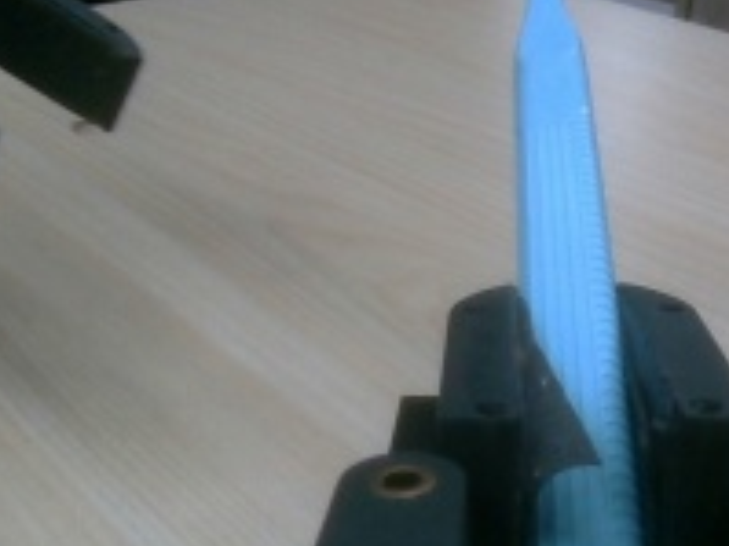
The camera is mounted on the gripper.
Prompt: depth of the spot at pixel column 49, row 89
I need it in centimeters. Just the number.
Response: 21

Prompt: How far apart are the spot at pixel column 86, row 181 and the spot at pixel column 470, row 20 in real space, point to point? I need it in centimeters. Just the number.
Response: 27

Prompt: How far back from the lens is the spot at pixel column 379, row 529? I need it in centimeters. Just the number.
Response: 6

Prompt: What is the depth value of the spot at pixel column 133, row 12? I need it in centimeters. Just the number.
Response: 50

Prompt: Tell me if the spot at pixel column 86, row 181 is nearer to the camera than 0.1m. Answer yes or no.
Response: no

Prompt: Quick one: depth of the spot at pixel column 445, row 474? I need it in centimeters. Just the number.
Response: 7

